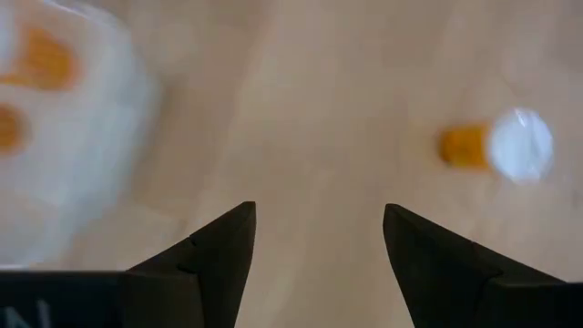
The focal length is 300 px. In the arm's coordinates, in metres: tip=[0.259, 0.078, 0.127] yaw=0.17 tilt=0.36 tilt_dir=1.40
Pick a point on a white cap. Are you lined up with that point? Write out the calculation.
White cap: pixel (521, 137)
Where the gripper would land: (286, 189)
Gap right in the image ≈ 0.164 m
Gap up in the image ≈ 0.039 m
Image right, in the arm's axes = (cos(yaw), sin(yaw)) = (cos(0.17), sin(0.17)) = (0.986, 0.169)
Image up, in the arm's axes = (-sin(yaw), cos(yaw)) = (-0.169, 0.986)
Move = gap right * image right + gap up * image up = 0.164 * (0.986, 0.169) + 0.039 * (-0.169, 0.986) = (0.155, 0.066) m
New position = tip + move = (0.259, 0.078) + (0.155, 0.066) = (0.414, 0.144) m
Length of the move = sqrt(0.155^2 + 0.066^2) = 0.168 m
Lined up (within 0.02 m)? 0.168 >= 0.02, so no
